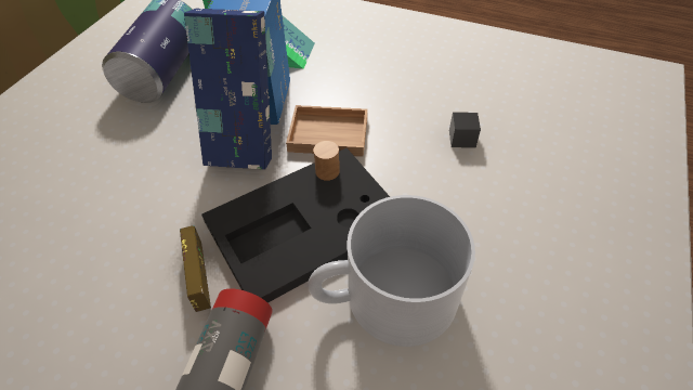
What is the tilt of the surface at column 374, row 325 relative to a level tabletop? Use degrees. 90
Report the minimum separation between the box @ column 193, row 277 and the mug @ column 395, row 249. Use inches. 3.2
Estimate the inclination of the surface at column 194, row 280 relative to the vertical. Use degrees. 89
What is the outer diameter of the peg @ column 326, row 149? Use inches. 0.9
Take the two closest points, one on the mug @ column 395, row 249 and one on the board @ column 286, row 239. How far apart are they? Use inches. 0.3
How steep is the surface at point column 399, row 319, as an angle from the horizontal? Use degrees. 90
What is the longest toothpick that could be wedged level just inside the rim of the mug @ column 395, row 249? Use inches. 3.3
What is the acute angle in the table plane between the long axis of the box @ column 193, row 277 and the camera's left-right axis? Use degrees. 73
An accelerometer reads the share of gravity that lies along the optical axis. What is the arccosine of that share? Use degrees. 39
